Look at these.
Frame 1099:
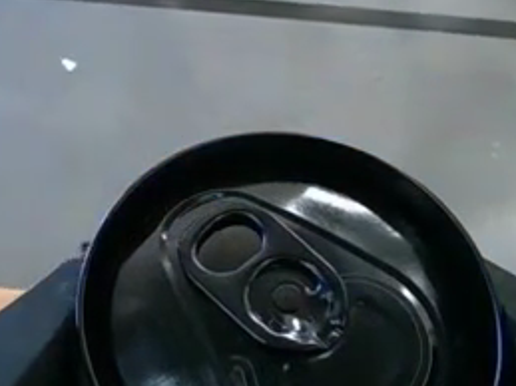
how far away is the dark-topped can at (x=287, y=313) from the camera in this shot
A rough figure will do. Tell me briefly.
Maybe 8 cm.
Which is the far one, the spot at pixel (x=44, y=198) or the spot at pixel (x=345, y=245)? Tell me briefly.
The farther one is the spot at pixel (x=44, y=198).
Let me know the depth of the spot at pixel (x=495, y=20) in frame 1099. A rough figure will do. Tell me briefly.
Its depth is about 195 cm.
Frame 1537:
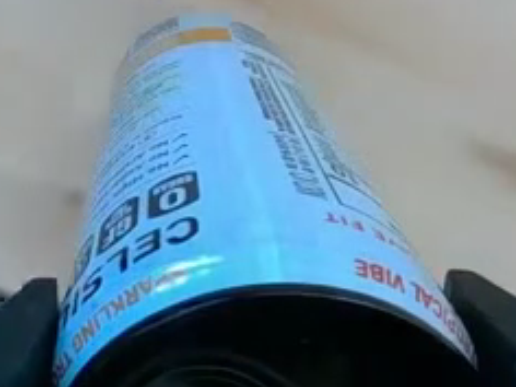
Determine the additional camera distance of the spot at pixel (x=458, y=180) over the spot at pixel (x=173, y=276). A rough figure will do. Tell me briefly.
Depth difference is 21 cm.
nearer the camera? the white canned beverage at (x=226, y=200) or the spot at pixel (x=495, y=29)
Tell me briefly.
The white canned beverage at (x=226, y=200).
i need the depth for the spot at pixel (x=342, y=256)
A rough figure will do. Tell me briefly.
Its depth is about 8 cm.
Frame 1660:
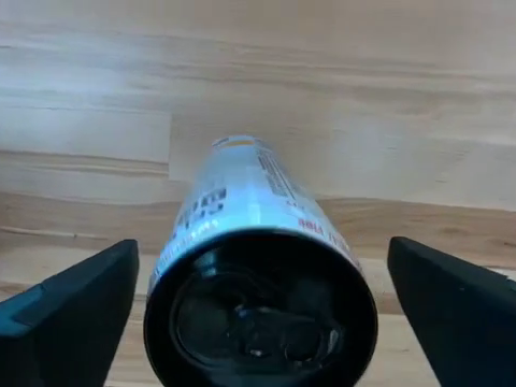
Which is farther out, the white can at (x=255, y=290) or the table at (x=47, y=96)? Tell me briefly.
The table sits farther back.
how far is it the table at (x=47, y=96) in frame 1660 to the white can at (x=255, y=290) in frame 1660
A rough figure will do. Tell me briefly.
Just about 20 cm.
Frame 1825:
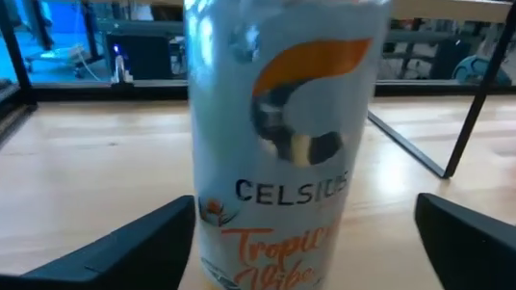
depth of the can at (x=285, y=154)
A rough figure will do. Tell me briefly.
Roughly 8 cm from the viewpoint.
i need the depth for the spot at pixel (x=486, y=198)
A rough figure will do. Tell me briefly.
It's about 25 cm away.
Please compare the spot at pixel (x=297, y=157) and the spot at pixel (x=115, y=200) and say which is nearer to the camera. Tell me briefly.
That's the spot at pixel (x=297, y=157).
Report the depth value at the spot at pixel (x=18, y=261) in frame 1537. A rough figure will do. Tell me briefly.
That's 27 cm.
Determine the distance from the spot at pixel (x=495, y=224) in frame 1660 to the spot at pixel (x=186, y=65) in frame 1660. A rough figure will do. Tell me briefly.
Somewhere around 23 cm.
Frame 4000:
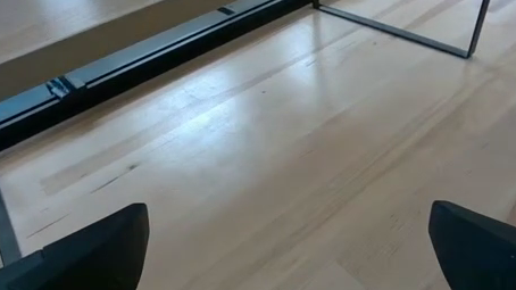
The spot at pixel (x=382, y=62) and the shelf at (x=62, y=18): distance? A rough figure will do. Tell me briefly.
My estimate is 29 cm.
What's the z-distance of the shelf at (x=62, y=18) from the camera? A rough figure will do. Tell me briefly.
14 cm or so.
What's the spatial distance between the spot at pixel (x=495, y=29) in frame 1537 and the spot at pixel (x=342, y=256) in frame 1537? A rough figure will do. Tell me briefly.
Straight line: 21 cm.
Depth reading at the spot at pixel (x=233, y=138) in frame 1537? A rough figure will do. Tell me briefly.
Somewhere near 10 cm.
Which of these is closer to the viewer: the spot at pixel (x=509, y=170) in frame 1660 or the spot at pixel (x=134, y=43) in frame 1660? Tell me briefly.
It looks like the spot at pixel (x=134, y=43) in frame 1660 is nearer.
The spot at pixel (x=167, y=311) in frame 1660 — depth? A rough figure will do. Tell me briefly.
8 cm from the camera.
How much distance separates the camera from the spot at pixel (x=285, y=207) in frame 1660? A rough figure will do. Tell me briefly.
8 cm.
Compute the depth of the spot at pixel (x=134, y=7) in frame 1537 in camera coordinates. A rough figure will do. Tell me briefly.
That's 24 cm.
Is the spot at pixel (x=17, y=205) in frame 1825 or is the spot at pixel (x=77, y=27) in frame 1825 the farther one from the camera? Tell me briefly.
Probably the spot at pixel (x=77, y=27) in frame 1825.
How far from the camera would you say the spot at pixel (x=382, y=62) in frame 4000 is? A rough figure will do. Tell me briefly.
The spot at pixel (x=382, y=62) in frame 4000 sits about 36 cm away.
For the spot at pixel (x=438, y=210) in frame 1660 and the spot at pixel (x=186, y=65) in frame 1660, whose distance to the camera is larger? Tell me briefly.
The spot at pixel (x=438, y=210) in frame 1660, I'd say.
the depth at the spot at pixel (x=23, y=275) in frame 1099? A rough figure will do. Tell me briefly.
Roughly 133 cm from the viewpoint.
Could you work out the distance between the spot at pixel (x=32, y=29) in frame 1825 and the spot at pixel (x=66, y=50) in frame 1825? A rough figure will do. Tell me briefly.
My estimate is 64 cm.
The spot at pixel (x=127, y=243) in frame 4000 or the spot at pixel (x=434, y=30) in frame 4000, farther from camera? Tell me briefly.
Farther: the spot at pixel (x=434, y=30) in frame 4000
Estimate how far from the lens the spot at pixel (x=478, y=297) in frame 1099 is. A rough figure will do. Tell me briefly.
I'd estimate 9 cm.
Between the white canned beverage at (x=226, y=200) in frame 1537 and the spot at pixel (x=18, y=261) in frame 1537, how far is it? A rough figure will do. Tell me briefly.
Around 21 cm.
